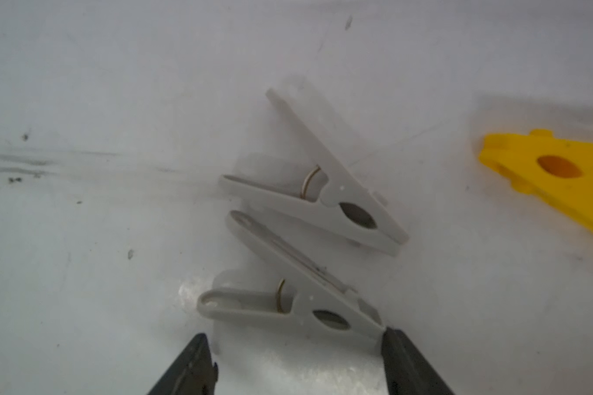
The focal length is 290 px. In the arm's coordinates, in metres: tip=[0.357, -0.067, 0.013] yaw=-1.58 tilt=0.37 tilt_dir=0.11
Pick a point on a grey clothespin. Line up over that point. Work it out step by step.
Grey clothespin: pixel (347, 210)
Spot straight below the gripper: (288, 339)
Offset right in the image ≈ 0.019 m
Offset up in the image ≈ 0.041 m
Image right, in the arm's axes = (cos(yaw), sin(yaw)) = (cos(-1.58), sin(-1.58)) = (-0.009, -1.000)
Image up, in the arm's axes = (-sin(yaw), cos(yaw)) = (1.000, -0.009)
Move = offset right · image right + offset up · image up = 0.019 · (-0.009, -1.000) + 0.041 · (1.000, -0.009) = (0.041, -0.019) m
Goal = tip + move = (0.357, -0.067) + (0.041, -0.019) = (0.398, -0.086) m
Distance to move = √(0.041² + (-0.019)²) = 0.045 m
Already lined up (within 0.02 m)? 0.045 ≥ 0.02, so no
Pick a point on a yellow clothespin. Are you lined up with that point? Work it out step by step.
Yellow clothespin: pixel (559, 170)
Spot straight below the gripper: (288, 339)
Offset right in the image ≈ 0.075 m
Offset up in the image ≈ 0.054 m
Image right, in the arm's axes = (cos(yaw), sin(yaw)) = (cos(-1.58), sin(-1.58)) = (-0.009, -1.000)
Image up, in the arm's axes = (-sin(yaw), cos(yaw)) = (1.000, -0.009)
Move = offset right · image right + offset up · image up = 0.075 · (-0.009, -1.000) + 0.054 · (1.000, -0.009) = (0.053, -0.075) m
Goal = tip + move = (0.357, -0.067) + (0.053, -0.075) = (0.410, -0.142) m
Distance to move = √(0.053² + (-0.075)²) = 0.092 m
Lined up (within 0.02 m)? 0.092 ≥ 0.02, so no
